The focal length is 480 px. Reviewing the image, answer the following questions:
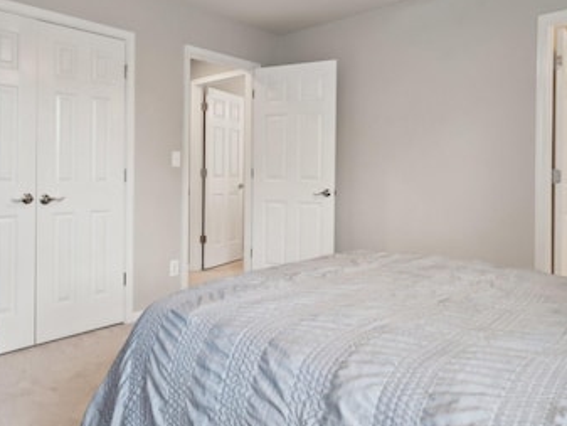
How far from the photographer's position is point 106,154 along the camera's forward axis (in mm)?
3207

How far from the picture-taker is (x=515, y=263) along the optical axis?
334 cm

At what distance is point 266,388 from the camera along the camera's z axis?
1.14 meters

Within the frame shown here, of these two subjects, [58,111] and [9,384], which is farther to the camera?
[58,111]

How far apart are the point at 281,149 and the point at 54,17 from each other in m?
2.09

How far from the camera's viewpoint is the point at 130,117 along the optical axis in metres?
3.30

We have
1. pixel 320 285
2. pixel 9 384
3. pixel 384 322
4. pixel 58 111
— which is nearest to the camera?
pixel 384 322

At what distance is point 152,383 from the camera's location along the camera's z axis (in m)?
1.34

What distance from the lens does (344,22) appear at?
405 cm

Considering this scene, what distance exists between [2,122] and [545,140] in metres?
3.32

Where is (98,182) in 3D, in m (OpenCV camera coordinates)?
(-1.28, -0.21, 3.18)

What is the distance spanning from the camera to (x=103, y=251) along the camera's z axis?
3263mm

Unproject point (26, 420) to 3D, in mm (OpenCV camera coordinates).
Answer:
(-1123, 894, 2055)

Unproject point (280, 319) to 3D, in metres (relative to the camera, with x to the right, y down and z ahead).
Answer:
(-0.02, 0.28, 1.33)

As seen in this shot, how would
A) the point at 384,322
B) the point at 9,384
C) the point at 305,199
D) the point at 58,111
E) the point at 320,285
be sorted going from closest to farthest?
the point at 384,322 → the point at 320,285 → the point at 9,384 → the point at 58,111 → the point at 305,199

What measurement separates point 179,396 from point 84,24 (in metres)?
2.63

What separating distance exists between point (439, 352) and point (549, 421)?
0.90ft

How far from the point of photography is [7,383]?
2.39 meters

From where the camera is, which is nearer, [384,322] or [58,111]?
[384,322]

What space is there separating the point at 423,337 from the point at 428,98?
9.11 ft

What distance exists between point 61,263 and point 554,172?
10.4 feet

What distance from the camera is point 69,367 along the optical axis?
2.62 m
